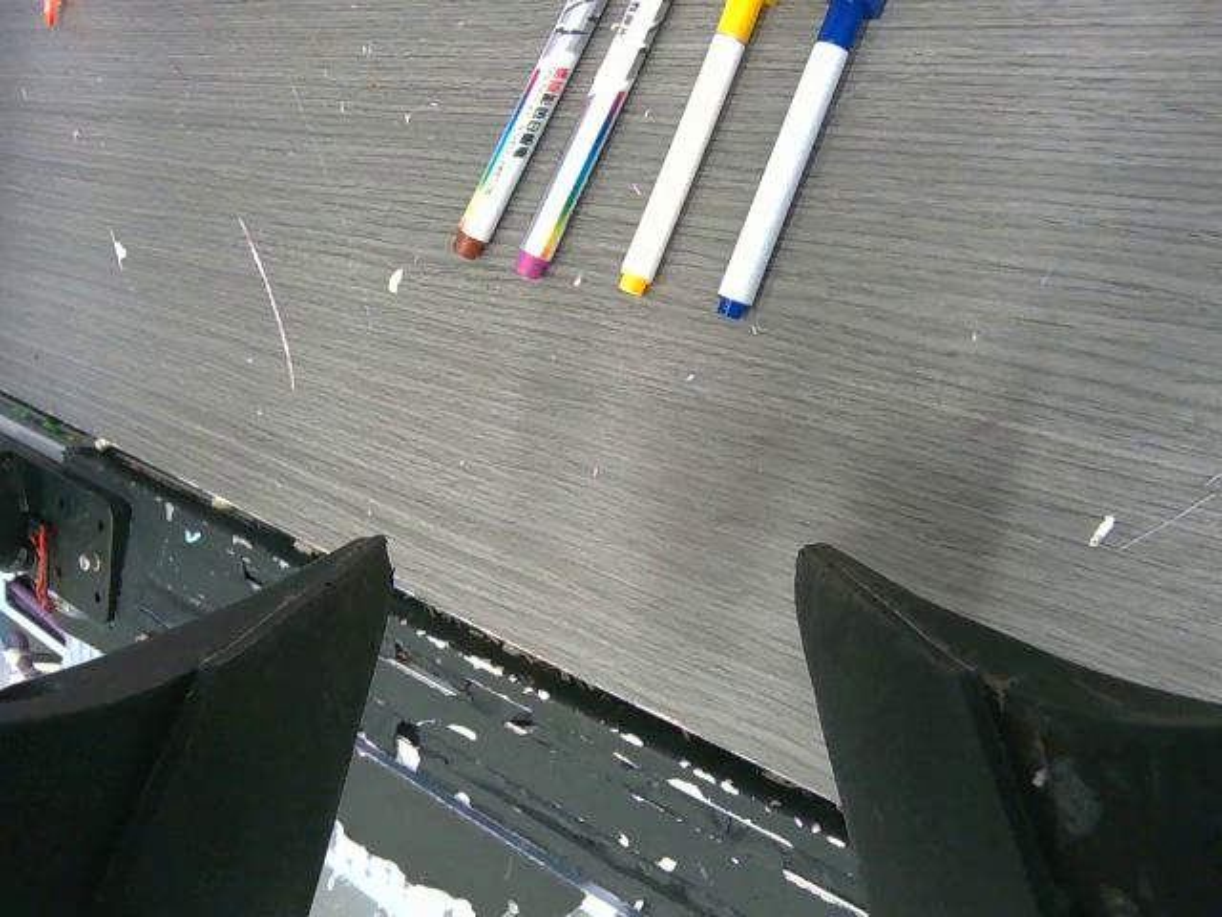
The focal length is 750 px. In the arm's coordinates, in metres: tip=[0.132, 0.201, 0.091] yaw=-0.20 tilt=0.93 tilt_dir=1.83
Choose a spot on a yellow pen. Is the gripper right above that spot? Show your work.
Yellow pen: pixel (634, 277)
Spot straight below the gripper: (737, 510)
Offset right in the image ~ -0.028 m
Offset up in the image ~ 0.068 m
Image right, in the arm's axes = (cos(yaw), sin(yaw)) = (cos(-0.20), sin(-0.20)) = (0.980, -0.199)
Image up, in the arm's axes = (-sin(yaw), cos(yaw)) = (0.199, 0.980)
Move = offset right * image right + offset up * image up = -0.028 * (0.980, -0.199) + 0.068 * (0.199, 0.980) = (-0.014, 0.072) m
New position = tip + move = (0.132, 0.201) + (-0.014, 0.072) = (0.118, 0.273) m
Length of the move = sqrt((-0.014)**2 + 0.072**2) = 0.073 m
Lined up (within 0.02 m)? 0.073 >= 0.02, so no
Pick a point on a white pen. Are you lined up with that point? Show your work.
White pen: pixel (816, 86)
Spot straight below the gripper: (737, 510)
Offset right in the image ~ 0.025 m
Offset up in the image ~ 0.111 m
Image right, in the arm's axes = (cos(yaw), sin(yaw)) = (cos(-0.20), sin(-0.20)) = (0.980, -0.199)
Image up, in the arm's axes = (-sin(yaw), cos(yaw)) = (0.199, 0.980)
Move = offset right * image right + offset up * image up = 0.025 * (0.980, -0.199) + 0.111 * (0.199, 0.980) = (0.047, 0.104) m
New position = tip + move = (0.132, 0.201) + (0.047, 0.104) = (0.179, 0.305) m
Length of the move = sqrt(0.047**2 + 0.104**2) = 0.114 m
Lined up (within 0.02 m)? 0.114 >= 0.02, so no
